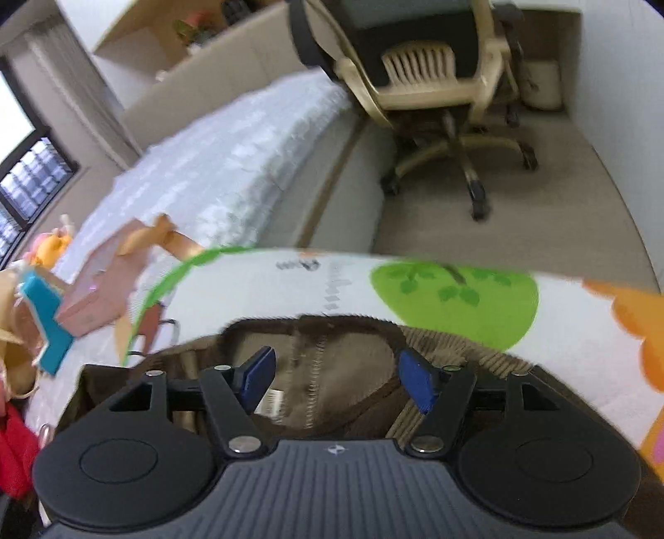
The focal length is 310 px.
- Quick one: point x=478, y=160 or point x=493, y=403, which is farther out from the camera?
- Point x=478, y=160.
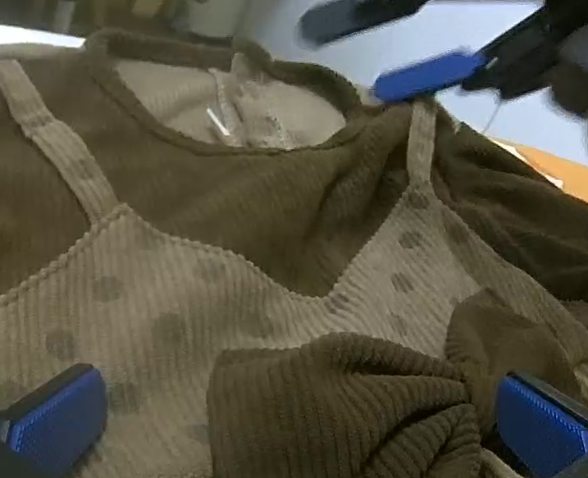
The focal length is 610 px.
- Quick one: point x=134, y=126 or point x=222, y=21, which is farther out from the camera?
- Point x=222, y=21.
